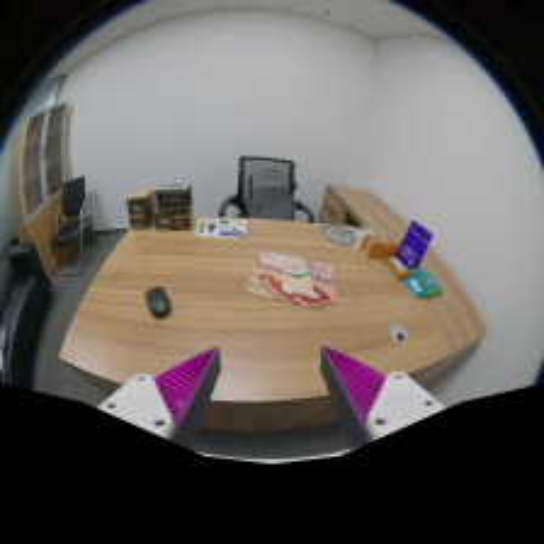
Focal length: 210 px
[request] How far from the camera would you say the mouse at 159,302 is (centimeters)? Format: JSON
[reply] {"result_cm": 46.7}
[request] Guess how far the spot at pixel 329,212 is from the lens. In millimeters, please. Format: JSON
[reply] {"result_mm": 1579}
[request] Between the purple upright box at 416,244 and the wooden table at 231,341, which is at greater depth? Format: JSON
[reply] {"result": "purple upright box"}
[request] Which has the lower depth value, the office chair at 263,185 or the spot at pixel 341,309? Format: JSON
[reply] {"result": "spot at pixel 341,309"}
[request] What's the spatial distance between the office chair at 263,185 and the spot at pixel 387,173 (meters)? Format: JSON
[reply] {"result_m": 1.053}
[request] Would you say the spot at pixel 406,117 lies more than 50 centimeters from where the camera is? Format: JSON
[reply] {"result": true}
